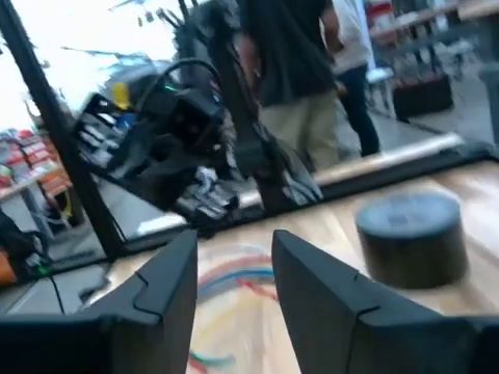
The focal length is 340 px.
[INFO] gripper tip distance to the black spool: 32 cm
